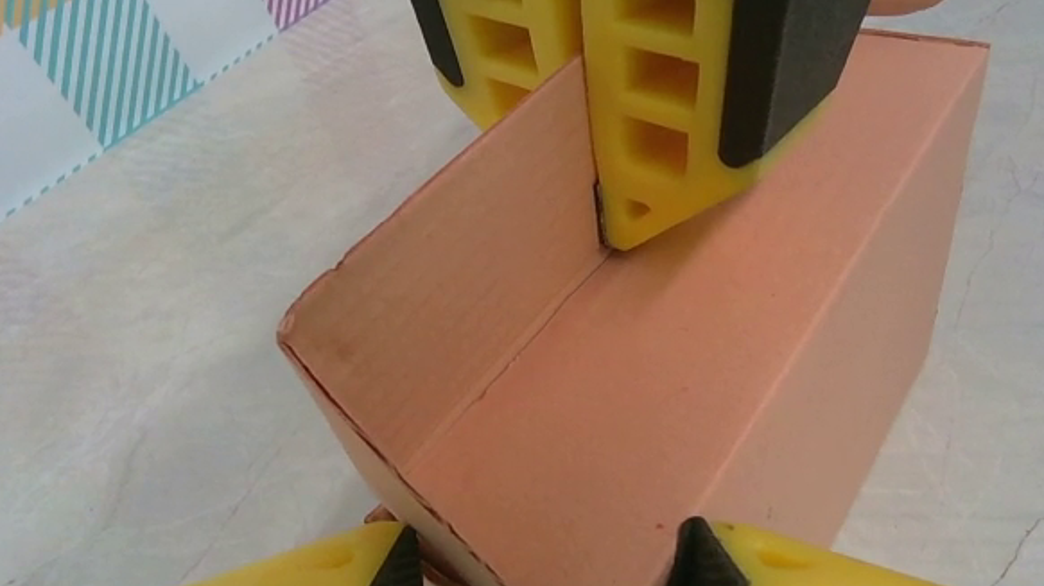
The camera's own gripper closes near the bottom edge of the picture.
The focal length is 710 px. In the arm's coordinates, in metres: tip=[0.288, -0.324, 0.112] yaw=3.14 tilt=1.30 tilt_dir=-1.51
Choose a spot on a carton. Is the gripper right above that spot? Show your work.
Carton: at (614, 384)
Where the gripper would land: (555, 562)
Offset right in the image ≈ 0.010 m
Offset up in the image ≈ 0.023 m
Image right, in the arm's axes = (cos(yaw), sin(yaw)) = (cos(3.14), sin(3.14)) = (-1.000, 0.002)
Image up, in the arm's axes = (-sin(yaw), cos(yaw)) = (-0.002, -1.000)
Move = offset right × image right + offset up × image up = 0.010 × (-1.000, 0.002) + 0.023 × (-0.002, -1.000) = (-0.010, -0.023) m
New position = tip + move = (0.288, -0.324) + (-0.010, -0.023) = (0.278, -0.347) m
Length of the move = √((-0.010)² + (-0.023)²) = 0.025 m
Lined up (within 0.02 m)? 0.025 ≥ 0.02, so no
